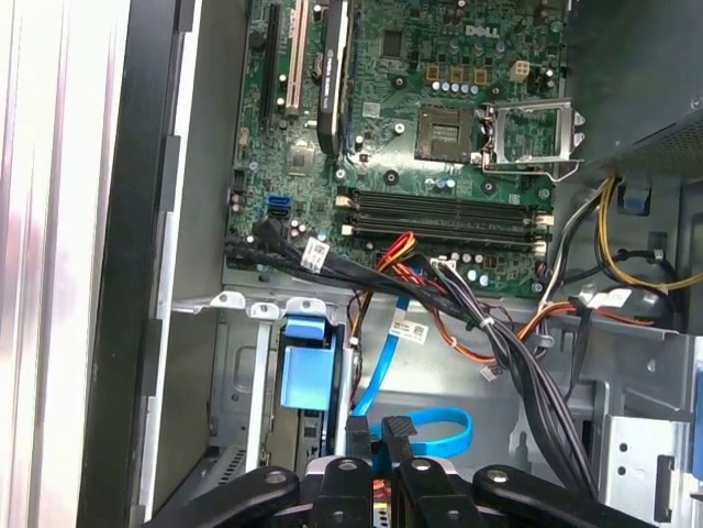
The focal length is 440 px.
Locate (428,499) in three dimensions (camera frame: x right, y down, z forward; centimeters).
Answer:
(1.7, 5.0, 9.4)

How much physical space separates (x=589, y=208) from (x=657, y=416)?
16.9cm

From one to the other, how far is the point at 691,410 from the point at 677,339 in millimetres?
31

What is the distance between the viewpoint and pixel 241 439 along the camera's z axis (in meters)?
0.339

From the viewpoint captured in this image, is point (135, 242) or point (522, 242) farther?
point (522, 242)

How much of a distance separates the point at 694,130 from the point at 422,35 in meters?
0.198

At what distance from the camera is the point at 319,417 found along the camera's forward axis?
0.194 metres

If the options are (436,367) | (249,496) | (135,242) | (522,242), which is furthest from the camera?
(436,367)

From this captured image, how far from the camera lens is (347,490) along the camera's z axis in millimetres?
102

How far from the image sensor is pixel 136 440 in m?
0.174

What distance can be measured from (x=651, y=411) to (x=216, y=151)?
0.287 m

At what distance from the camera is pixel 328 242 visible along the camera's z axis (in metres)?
0.331

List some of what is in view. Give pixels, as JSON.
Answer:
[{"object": "flat blue wire", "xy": [379, 364]}]

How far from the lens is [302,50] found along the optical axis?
320mm

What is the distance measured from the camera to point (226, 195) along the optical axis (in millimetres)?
326

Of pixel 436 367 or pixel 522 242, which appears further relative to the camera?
pixel 436 367

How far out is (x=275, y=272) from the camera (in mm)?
335

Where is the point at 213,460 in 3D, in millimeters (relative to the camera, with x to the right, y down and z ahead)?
(-102, 145, 328)
